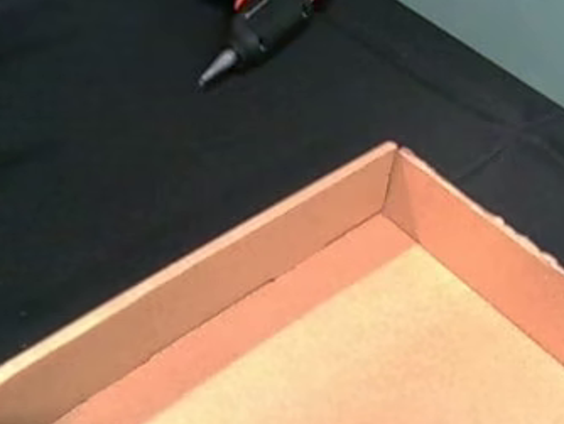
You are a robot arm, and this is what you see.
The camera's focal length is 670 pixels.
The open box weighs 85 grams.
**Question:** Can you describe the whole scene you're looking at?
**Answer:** A shallow, open container with tan and orange-brown sides sits on a black surface, with one corner pointing away from the camera. Beyond it, near the top edge, is a dark tool with a pointed grey tip and a bit of red. A plain grey-green area fills the top right corner.

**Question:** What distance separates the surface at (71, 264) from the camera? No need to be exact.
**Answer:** 286 mm

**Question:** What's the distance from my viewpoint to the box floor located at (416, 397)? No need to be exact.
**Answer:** 254 mm

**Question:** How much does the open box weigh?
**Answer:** 85 grams

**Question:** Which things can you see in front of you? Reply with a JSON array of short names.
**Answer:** ["open cardboard box", "black tool with a pointed metallic tip", "black cloth surface", "plain grey-green background"]

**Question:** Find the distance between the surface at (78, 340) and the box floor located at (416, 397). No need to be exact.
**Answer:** 128 mm

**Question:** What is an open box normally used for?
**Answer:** It is normally used for holding and carrying things.

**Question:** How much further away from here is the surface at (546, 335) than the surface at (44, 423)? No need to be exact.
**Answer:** 37 mm

